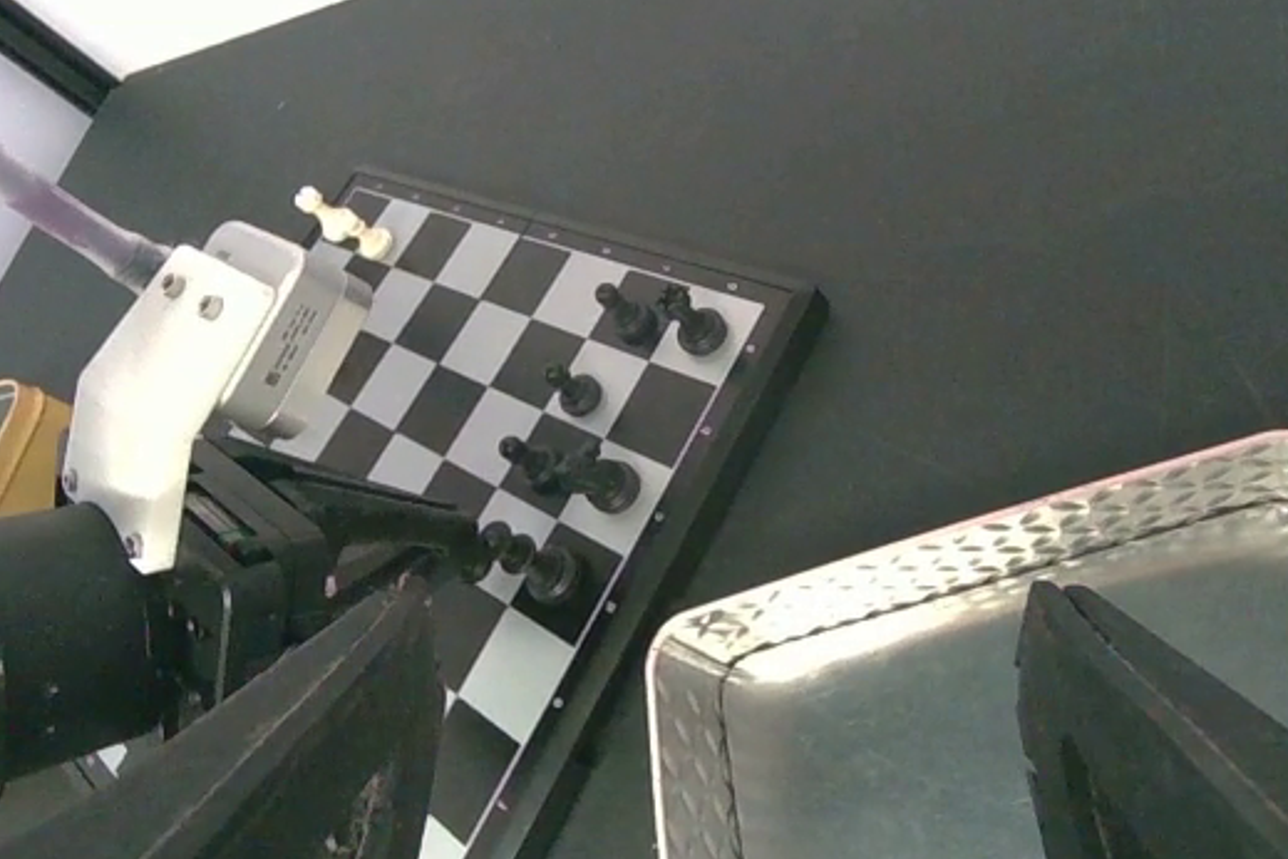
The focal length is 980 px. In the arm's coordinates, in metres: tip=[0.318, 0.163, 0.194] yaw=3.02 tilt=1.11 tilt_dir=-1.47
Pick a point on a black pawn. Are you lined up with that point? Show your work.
Black pawn: pixel (701, 328)
Spot straight below the gripper: (1044, 840)
Error right in the image: about -0.080 m
Error up in the image: about 0.155 m
Image right, in the arm's axes = (cos(yaw), sin(yaw)) = (cos(3.02), sin(3.02)) = (-0.993, 0.121)
Image up, in the arm's axes = (-sin(yaw), cos(yaw)) = (-0.121, -0.993)
Move = error right * image right + error up * image up = -0.080 * (-0.993, 0.121) + 0.155 * (-0.121, -0.993) = (0.061, -0.164) m
Target = tip + move = (0.318, 0.163) + (0.061, -0.164) = (0.379, -0.001) m
Distance to move = sqrt(0.061^2 + (-0.164)^2) = 0.175 m
Lined up (within 0.02 m)? 0.175 >= 0.02, so no
